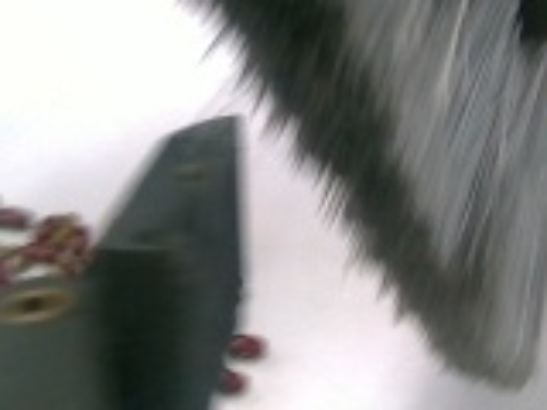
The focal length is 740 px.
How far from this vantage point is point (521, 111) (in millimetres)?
109

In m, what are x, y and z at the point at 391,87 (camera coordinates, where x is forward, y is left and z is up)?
(0.074, -0.012, 0.012)

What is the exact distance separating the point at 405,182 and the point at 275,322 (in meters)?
0.20

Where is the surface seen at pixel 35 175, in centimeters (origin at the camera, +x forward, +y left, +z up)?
(31.6, 9.7, 1.3)

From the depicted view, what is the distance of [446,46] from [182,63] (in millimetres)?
332

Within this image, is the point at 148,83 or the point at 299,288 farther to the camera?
the point at 148,83

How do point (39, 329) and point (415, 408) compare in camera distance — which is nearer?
point (39, 329)

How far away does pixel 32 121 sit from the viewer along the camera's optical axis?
1.128 ft

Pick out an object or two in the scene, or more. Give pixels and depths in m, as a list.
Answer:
- bristles (384, 42): 0.071 m

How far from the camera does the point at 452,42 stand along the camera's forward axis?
0.271ft

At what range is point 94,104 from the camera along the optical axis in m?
0.36

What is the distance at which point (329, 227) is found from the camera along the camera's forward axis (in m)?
0.32

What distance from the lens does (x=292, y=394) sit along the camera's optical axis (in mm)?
253

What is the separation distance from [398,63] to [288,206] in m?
0.25

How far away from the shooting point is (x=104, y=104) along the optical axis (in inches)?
14.29

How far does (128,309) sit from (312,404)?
0.18 m

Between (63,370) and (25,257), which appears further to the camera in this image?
(25,257)

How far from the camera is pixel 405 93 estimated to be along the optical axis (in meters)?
0.08
